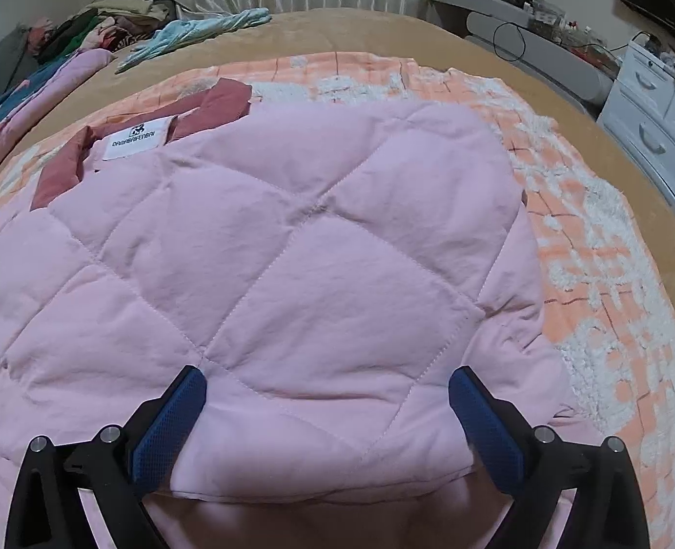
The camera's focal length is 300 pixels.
Locate the jacket with one point. (x=280, y=270)
Which lies at the greater depth: the point at (x=157, y=451) or the point at (x=376, y=68)? point at (x=376, y=68)
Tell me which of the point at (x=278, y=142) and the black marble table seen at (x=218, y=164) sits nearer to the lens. Not visible.
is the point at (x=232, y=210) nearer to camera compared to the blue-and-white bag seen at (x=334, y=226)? Blue-and-white bag not found.
From the point at (x=339, y=45), how far is the point at (x=436, y=528) (centimetres)? 65.8
Please identify which of the tan bedcover seen at (x=368, y=31) and the point at (x=321, y=338) is nearest the camera. point at (x=321, y=338)
